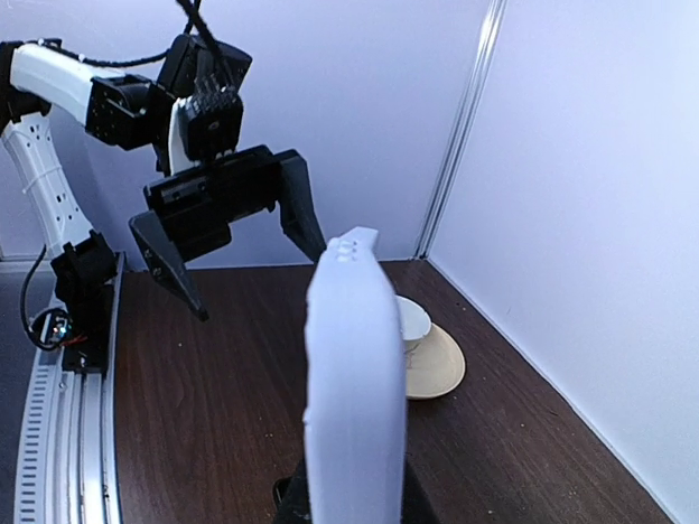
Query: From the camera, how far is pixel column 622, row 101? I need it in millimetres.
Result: 498 mm.
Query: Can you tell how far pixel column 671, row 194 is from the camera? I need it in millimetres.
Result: 440 mm.
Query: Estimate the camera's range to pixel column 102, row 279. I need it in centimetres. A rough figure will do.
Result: 44 cm.
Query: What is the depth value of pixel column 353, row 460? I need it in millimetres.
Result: 61 mm.
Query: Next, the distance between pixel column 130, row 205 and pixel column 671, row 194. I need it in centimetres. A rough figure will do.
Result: 94 cm.
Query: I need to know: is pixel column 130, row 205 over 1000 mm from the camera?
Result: No.
